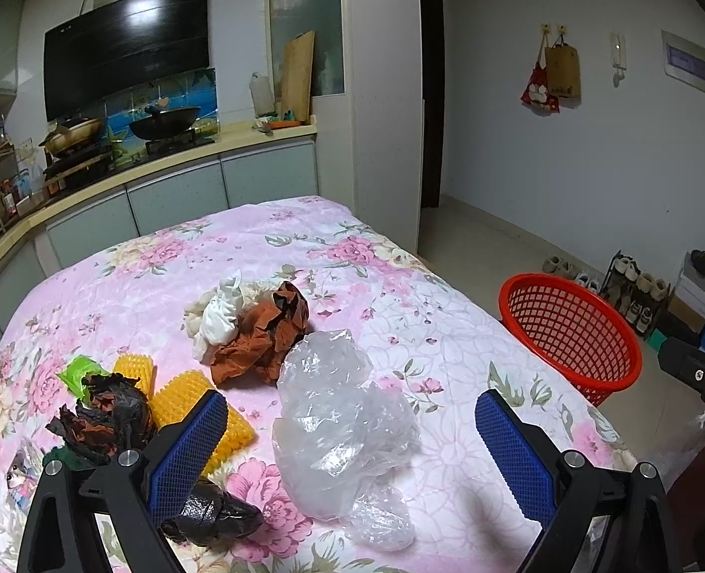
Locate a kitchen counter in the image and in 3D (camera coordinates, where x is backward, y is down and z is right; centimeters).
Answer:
(102, 191), at (-77.8, -35.3, -86.5)

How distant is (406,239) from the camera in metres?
1.295

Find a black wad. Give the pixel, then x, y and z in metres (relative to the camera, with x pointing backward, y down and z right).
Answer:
(219, 515), at (-0.111, 0.111, -0.066)

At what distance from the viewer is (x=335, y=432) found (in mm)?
132

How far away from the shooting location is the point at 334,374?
0.150 meters

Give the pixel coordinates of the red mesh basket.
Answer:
(570, 337)

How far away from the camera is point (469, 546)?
4.56 inches

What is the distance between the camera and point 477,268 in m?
1.671

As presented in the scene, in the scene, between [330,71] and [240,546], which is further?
[330,71]

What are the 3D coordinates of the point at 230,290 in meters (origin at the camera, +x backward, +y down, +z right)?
(-0.210, 0.002, -0.088)

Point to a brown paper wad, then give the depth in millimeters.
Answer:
(263, 341), 210 millimeters

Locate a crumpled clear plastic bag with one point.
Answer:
(339, 427)

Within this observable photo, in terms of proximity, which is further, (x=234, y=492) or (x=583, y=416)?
(x=583, y=416)

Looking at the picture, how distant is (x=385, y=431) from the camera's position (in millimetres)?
146

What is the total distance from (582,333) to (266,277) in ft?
1.461

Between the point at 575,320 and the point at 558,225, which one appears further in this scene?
the point at 558,225

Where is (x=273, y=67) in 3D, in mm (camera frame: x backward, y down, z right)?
(-1300, -1167, -406)

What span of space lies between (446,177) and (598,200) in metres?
1.303

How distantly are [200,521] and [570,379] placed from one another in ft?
0.988

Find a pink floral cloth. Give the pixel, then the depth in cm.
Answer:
[158,287], 34.5 cm

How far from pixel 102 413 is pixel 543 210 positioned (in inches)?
88.77

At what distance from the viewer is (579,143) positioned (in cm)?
133.3

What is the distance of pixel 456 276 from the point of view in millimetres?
1604
